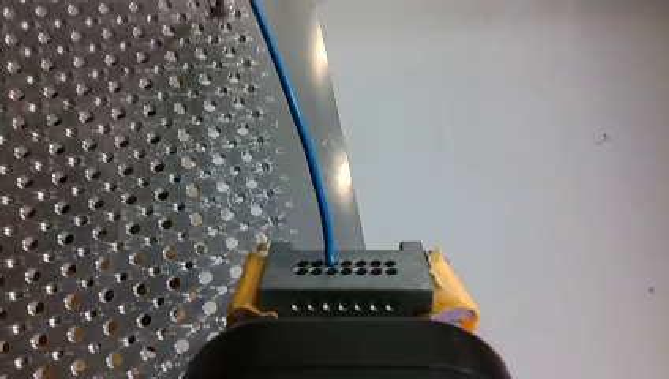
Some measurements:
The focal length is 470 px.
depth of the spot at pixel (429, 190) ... 112.2 centimeters
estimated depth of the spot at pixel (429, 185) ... 112.5 centimeters
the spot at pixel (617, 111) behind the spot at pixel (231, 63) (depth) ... 92.7 centimeters
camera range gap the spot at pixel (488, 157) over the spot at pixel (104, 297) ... 86.9 centimeters
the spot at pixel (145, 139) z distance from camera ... 32.3 centimeters
